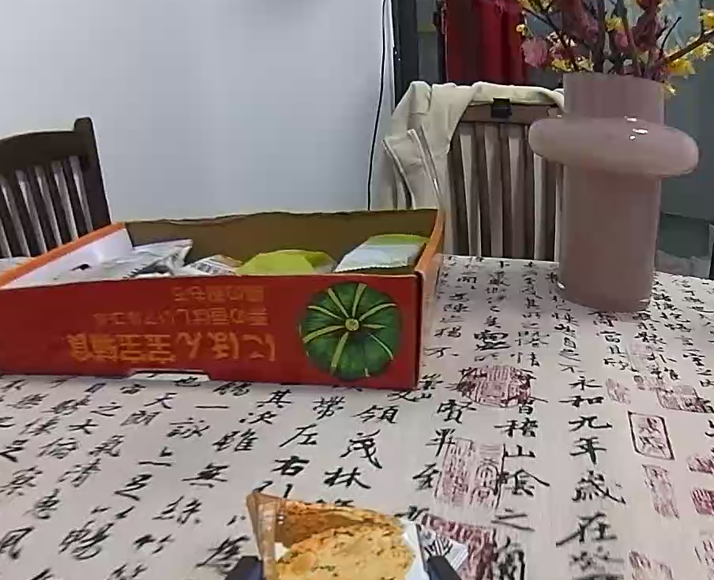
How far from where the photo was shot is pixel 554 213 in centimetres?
126.1

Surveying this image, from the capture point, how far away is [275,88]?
185.9 cm

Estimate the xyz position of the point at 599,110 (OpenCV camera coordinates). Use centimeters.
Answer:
(19.2, -15.4, 43.5)

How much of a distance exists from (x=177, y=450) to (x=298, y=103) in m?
1.742

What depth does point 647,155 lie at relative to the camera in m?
0.414

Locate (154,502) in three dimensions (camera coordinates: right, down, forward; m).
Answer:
(-0.091, 0.092, 0.238)

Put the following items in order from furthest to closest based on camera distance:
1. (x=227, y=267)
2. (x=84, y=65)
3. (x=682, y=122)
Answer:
(x=682, y=122) > (x=84, y=65) > (x=227, y=267)

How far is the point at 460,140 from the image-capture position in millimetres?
1250

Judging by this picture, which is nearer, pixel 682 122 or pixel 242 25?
pixel 242 25

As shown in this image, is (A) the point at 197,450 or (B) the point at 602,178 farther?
(B) the point at 602,178

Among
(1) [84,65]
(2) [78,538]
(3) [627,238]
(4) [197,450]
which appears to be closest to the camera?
(2) [78,538]

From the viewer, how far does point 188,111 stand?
5.732 feet

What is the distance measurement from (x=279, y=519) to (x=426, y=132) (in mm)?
1163

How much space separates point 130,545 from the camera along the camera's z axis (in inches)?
8.27

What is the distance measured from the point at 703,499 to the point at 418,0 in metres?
1.886

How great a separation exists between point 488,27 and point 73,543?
138.7 cm

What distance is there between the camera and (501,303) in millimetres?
477

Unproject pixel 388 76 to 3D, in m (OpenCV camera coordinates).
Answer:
(0.102, -0.709, 1.837)

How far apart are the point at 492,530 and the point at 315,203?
1783 mm

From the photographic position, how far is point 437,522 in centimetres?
22.0

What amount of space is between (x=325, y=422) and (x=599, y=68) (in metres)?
0.375

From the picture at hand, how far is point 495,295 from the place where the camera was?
50.3 cm

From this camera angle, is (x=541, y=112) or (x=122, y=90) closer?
(x=541, y=112)
